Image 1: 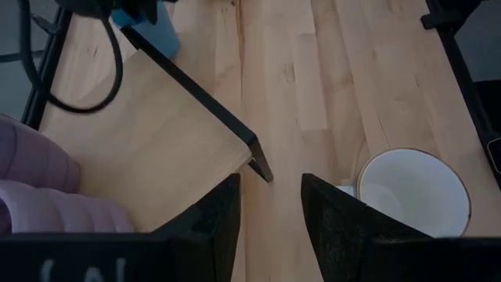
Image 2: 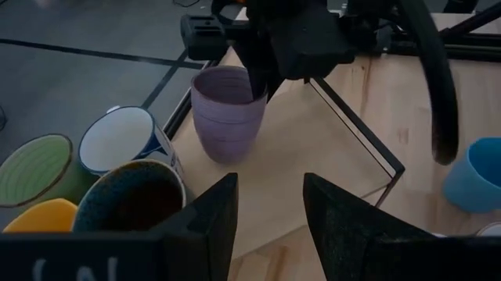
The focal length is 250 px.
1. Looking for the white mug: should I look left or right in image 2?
Left
